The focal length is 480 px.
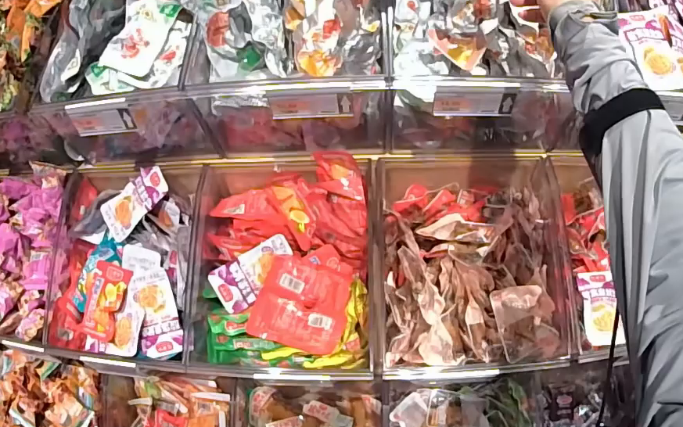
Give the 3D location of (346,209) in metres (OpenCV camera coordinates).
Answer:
(0.007, -0.006, 0.652)

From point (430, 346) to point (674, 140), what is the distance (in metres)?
0.391

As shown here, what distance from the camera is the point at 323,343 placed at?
63.0cm

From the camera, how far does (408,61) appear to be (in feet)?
1.798

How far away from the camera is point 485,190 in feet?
2.288

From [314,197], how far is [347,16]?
25.2 centimetres

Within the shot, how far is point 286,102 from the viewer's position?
0.536 m

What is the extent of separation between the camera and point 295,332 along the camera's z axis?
0.617 meters

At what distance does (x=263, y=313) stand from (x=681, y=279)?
19.57 inches

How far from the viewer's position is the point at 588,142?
341mm

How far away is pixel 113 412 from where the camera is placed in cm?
75.4

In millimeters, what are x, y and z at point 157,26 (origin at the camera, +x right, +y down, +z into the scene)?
(-247, -245, 572)

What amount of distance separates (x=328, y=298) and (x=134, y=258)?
28.6cm

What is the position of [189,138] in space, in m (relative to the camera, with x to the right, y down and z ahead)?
(-0.235, -0.114, 0.711)

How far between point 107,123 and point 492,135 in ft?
1.832

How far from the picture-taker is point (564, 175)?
0.641 m

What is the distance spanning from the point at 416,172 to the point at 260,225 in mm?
237

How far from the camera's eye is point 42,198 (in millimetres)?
666
